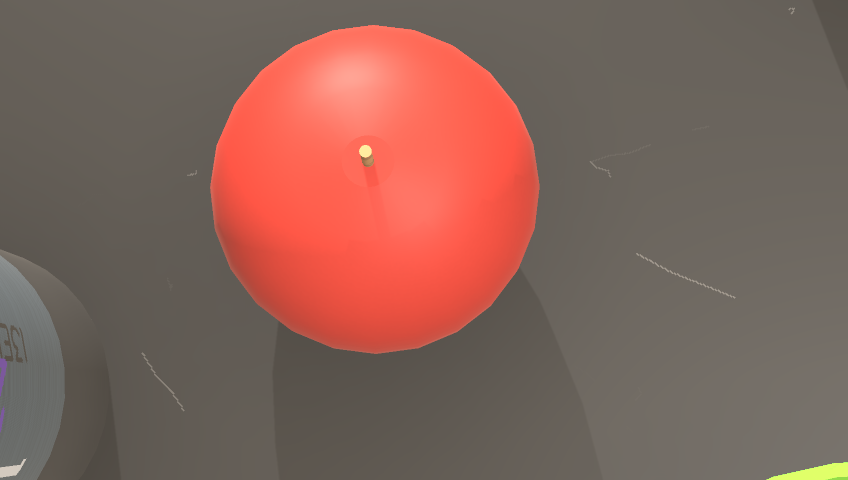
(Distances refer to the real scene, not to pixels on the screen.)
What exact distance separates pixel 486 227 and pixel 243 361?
0.09 m

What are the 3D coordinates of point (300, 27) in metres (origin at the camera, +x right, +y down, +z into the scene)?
(-0.033, -0.057, 0.340)

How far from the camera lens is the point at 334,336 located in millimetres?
281

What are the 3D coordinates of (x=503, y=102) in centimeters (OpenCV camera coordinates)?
(1.8, -3.1, 28.3)

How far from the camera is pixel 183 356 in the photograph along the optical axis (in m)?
0.33

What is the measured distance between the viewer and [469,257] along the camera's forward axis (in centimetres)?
27.1

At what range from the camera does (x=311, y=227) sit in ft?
0.87

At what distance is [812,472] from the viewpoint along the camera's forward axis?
27.2 centimetres

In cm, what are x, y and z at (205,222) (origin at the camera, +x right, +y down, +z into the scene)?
(-5.7, -0.5, 33.3)

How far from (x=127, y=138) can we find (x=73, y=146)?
0.01 meters

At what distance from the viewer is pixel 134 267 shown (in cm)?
33.2

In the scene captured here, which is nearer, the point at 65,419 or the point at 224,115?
the point at 65,419

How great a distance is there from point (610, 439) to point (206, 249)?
11.6 centimetres

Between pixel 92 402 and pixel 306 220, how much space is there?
0.282 feet

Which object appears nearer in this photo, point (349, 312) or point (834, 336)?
point (349, 312)

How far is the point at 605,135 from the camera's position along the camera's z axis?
335 millimetres

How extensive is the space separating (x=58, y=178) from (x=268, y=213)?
93 millimetres

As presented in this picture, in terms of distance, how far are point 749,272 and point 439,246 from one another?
104mm

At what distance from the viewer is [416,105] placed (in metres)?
0.27

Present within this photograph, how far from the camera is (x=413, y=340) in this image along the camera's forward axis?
28.4 cm
